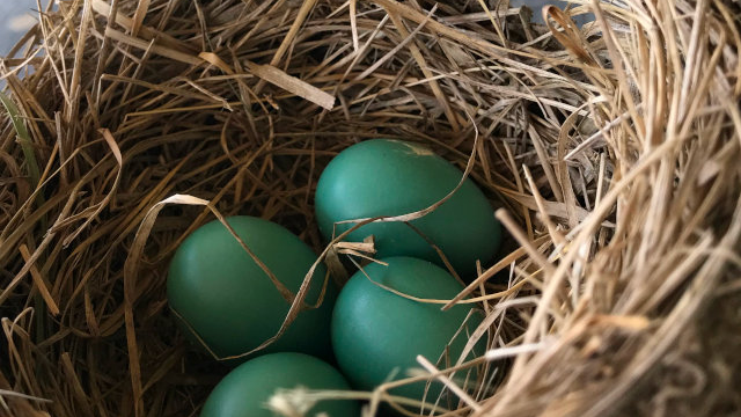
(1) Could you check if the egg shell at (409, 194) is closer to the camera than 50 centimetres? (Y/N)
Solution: Y
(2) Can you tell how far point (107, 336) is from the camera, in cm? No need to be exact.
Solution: Around 19 centimetres.
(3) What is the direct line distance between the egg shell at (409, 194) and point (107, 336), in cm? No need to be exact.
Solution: About 5 centimetres.
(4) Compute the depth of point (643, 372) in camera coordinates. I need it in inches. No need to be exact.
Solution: Roughly 5 inches from the viewpoint.
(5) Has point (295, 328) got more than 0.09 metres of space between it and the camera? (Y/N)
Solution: Y
